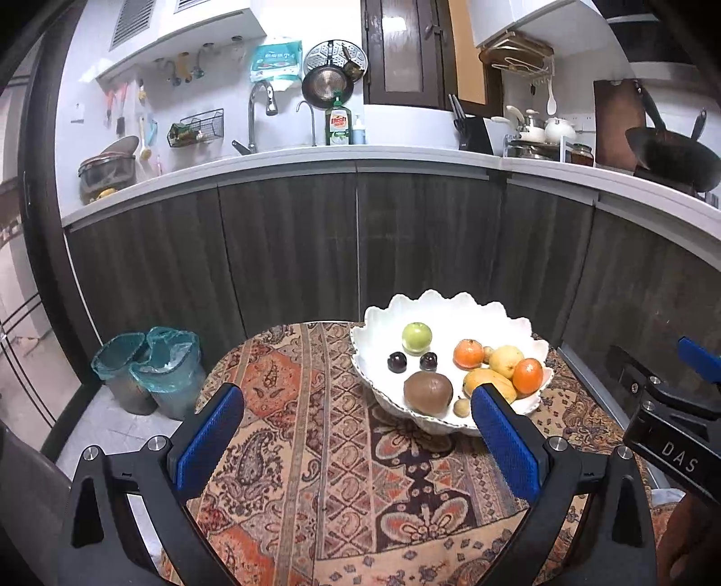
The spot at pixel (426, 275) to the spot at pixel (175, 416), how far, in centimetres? 102 centimetres
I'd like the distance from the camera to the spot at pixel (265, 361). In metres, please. 0.42 metres
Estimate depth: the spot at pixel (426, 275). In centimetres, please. 85 centimetres
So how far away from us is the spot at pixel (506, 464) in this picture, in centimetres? 7 centimetres
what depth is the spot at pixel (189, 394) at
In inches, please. 31 inches
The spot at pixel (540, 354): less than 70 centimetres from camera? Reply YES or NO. YES
